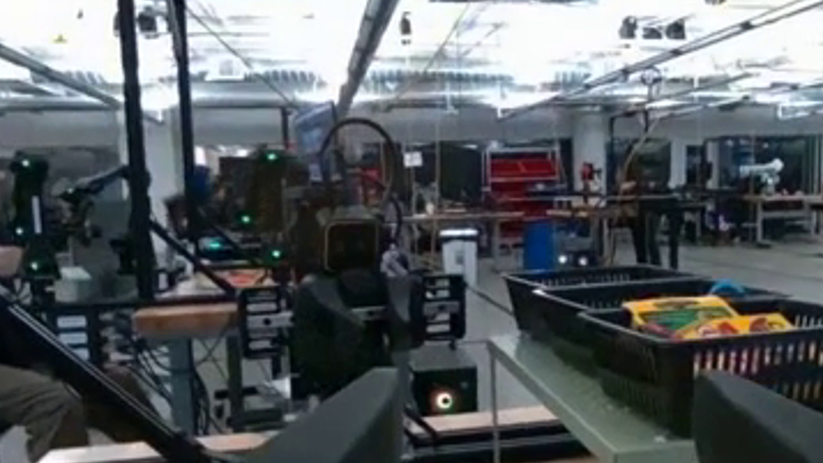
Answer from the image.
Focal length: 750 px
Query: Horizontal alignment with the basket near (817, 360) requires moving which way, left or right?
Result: right
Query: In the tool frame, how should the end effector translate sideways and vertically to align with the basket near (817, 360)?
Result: 164 mm to the right / 127 mm down
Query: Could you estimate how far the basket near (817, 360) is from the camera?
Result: ~397 mm
